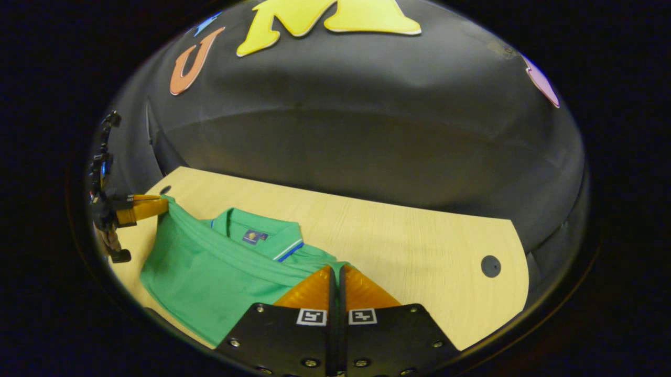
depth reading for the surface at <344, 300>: 8 cm
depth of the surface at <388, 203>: 32 cm
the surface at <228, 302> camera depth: 14 cm
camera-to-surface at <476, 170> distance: 22 cm
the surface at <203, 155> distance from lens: 39 cm
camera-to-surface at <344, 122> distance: 24 cm
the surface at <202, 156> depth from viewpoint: 39 cm
